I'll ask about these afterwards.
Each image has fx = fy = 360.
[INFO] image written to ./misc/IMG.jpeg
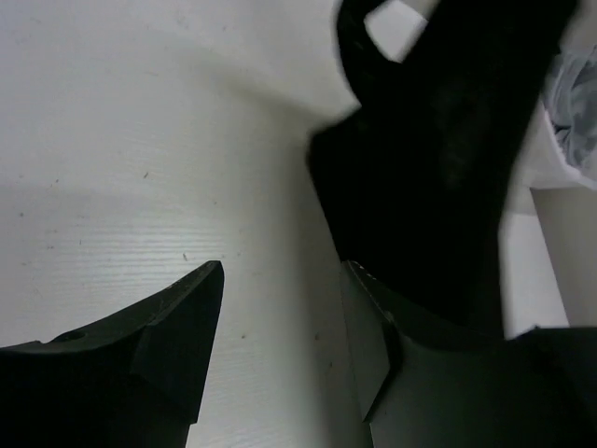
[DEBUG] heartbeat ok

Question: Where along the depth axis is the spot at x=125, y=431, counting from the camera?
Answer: 0.072 m

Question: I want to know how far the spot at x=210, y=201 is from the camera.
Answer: 0.285 m

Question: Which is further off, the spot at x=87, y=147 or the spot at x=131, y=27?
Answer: the spot at x=131, y=27

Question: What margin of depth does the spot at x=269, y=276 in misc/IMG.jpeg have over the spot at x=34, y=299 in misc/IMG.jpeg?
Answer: 0.095 m

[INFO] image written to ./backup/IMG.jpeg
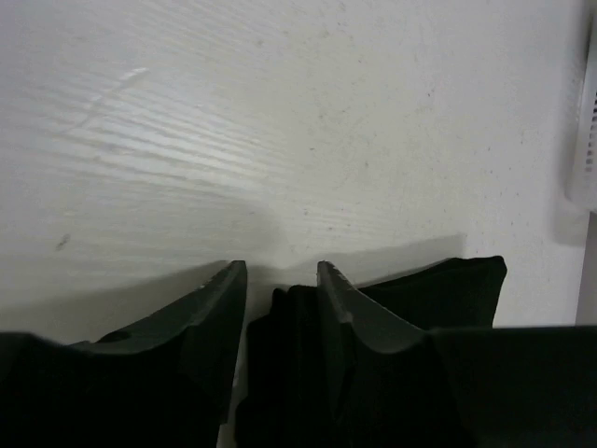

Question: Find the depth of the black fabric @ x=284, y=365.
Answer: 0.169 m

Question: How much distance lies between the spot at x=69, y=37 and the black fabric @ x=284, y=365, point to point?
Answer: 0.150 m

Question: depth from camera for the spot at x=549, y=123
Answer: 0.396 m

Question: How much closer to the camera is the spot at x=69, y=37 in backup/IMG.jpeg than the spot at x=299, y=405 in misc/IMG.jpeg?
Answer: 0.177 m

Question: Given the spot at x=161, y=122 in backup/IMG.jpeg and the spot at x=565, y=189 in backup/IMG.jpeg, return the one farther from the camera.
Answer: the spot at x=565, y=189 in backup/IMG.jpeg

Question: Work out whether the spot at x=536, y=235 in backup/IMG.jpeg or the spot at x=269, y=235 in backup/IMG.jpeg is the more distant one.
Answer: the spot at x=536, y=235 in backup/IMG.jpeg

